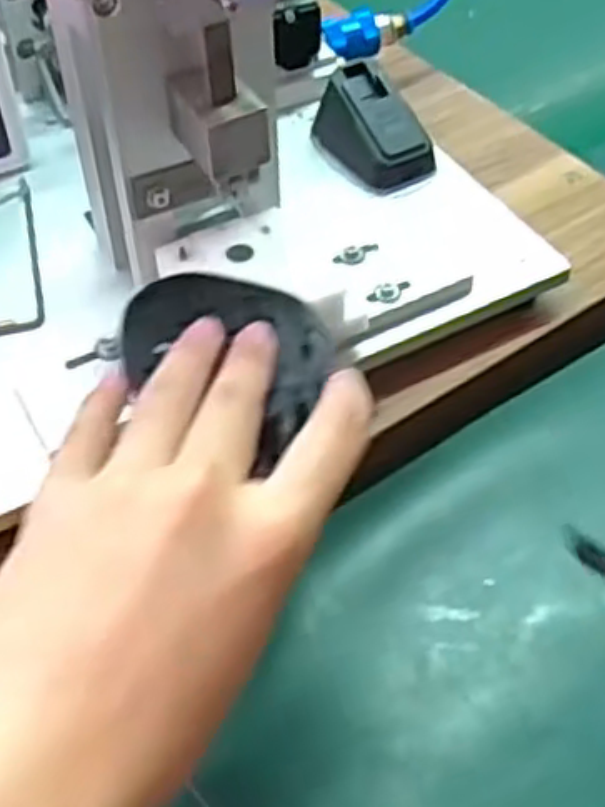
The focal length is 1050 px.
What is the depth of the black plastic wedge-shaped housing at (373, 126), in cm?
54.3
